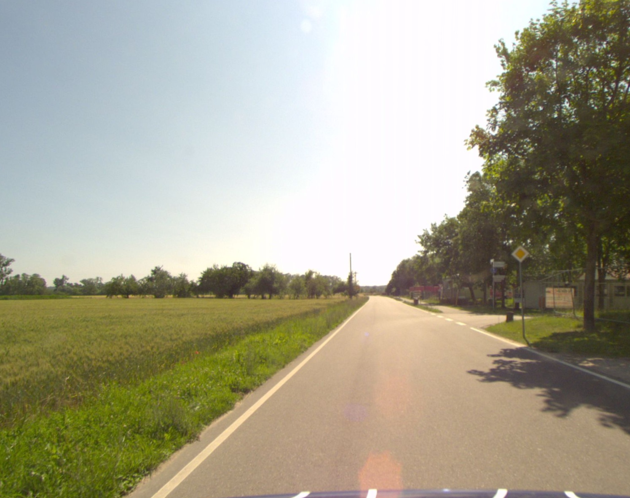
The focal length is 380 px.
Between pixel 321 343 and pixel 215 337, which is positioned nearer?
pixel 215 337

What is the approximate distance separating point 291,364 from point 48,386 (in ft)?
15.2

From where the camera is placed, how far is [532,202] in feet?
35.4

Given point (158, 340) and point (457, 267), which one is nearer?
point (158, 340)

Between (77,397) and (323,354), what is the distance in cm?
596

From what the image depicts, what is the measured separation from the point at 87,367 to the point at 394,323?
51.2 feet

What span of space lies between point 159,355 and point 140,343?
4.95ft

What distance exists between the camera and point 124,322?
16844 millimetres

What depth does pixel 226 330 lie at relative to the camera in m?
12.0

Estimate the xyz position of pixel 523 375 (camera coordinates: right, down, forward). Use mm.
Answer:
(4192, 2483, 6873)

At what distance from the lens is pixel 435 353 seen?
32.3 feet

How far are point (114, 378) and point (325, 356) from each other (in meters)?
5.03

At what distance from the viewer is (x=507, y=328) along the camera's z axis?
1394cm

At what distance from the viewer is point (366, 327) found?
18230 mm

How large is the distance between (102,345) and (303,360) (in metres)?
4.51

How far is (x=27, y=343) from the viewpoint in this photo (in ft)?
34.2

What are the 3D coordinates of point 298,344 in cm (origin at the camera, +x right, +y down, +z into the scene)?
(-40, 289, 1161)

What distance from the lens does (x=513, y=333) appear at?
1264cm

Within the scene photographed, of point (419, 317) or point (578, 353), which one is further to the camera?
point (419, 317)

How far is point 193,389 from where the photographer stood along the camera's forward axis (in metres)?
5.78

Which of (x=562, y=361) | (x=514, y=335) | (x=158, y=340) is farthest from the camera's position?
(x=514, y=335)

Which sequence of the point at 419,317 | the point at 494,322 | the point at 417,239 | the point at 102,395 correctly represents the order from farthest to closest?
the point at 417,239 > the point at 419,317 > the point at 494,322 > the point at 102,395

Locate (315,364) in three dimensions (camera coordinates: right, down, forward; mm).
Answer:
(71, 2814, 9175)
